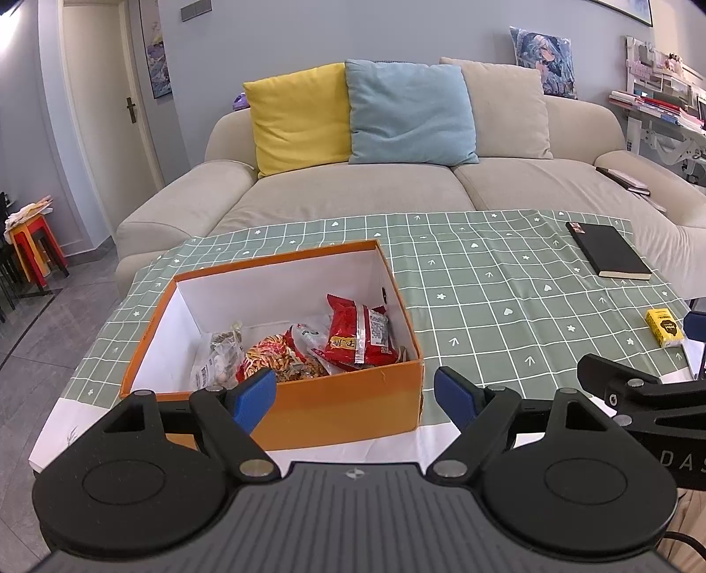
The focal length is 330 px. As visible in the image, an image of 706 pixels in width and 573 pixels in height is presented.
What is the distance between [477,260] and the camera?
0.568 meters

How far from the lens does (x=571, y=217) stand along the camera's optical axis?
669mm

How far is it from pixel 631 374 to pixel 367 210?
73.5 cm

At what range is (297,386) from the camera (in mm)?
255

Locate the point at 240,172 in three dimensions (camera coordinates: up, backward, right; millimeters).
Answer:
(467, -1145, -435)

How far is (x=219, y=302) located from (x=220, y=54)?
4.574 ft

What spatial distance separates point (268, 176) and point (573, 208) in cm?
102.5

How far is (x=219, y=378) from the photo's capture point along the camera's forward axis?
1.165 ft

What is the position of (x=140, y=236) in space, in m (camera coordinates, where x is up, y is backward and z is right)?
(0.169, -0.790, -0.613)

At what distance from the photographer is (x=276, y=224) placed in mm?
787

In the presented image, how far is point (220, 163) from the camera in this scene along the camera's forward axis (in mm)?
1155

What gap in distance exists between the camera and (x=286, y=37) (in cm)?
110.5

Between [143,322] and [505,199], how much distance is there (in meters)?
0.877

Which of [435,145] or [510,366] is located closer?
[510,366]

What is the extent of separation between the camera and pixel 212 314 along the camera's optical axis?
459mm

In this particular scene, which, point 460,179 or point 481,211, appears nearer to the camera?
point 481,211

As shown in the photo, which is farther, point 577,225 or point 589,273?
point 577,225

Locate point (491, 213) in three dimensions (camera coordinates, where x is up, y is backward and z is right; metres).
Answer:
(0.194, -0.723, 0.327)

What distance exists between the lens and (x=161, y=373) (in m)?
0.340

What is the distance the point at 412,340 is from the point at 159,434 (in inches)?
9.30

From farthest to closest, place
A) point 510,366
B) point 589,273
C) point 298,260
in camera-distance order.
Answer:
point 589,273 > point 298,260 > point 510,366

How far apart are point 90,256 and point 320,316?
2273mm

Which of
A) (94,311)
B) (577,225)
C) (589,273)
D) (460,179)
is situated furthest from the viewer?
(94,311)
